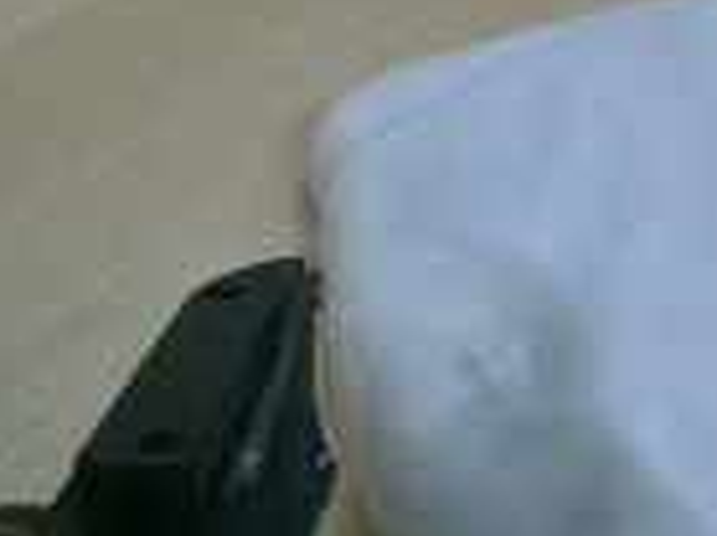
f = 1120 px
I'd like the distance from the camera to the spot at (549, 229).
=> around 0.162 m
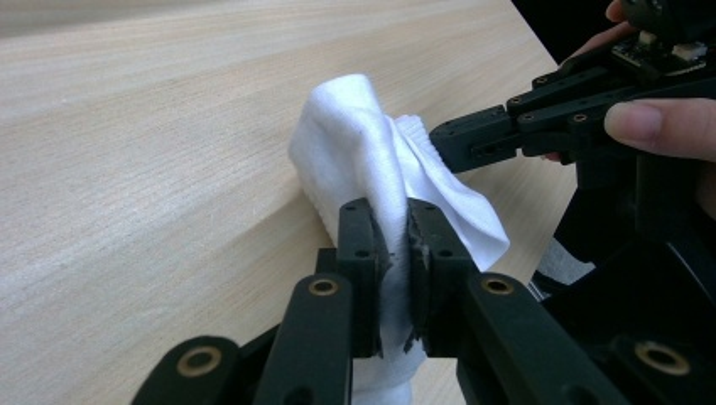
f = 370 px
I'd like the distance from the camera to the spot at (656, 174).
=> around 0.186 m
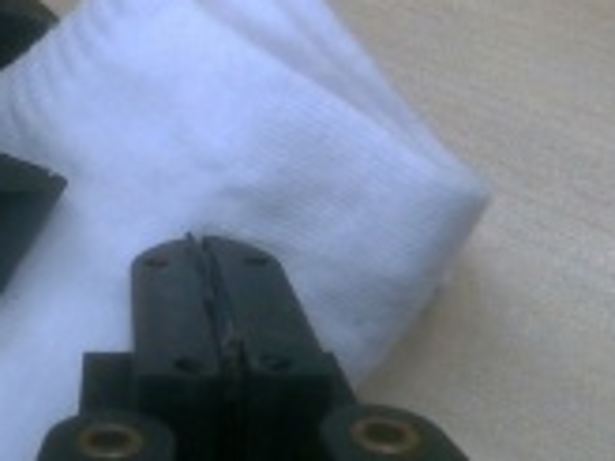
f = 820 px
I'd like the distance from the camera to the spot at (114, 286).
=> around 0.093 m
